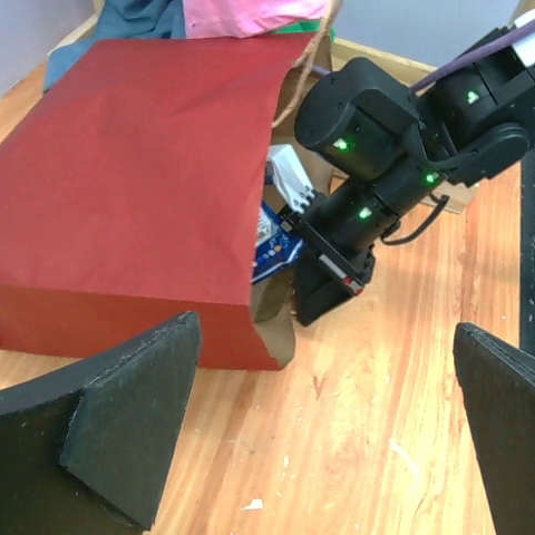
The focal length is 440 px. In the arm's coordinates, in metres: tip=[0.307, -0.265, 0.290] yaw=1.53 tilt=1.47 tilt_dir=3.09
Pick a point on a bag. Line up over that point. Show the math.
Bag: at (119, 212)
Going straight down, the gripper lands at: (290, 470)
Error right in the image ≈ -0.133 m
Error up in the image ≈ 0.128 m
Image right, in the arm's axes = (cos(yaw), sin(yaw)) = (cos(1.53), sin(1.53)) = (0.041, 0.999)
Image up, in the arm's axes = (-sin(yaw), cos(yaw)) = (-0.999, 0.041)
Move = error right × image right + error up × image up = -0.133 × (0.041, 0.999) + 0.128 × (-0.999, 0.041) = (-0.133, -0.128) m
Goal = tip + move = (0.307, -0.265) + (-0.133, -0.128) = (0.174, -0.393) m
Distance to move = √((-0.133)² + (-0.128)²) = 0.185 m
Lined up already (within 0.02 m)? 0.185 ≥ 0.02, so no
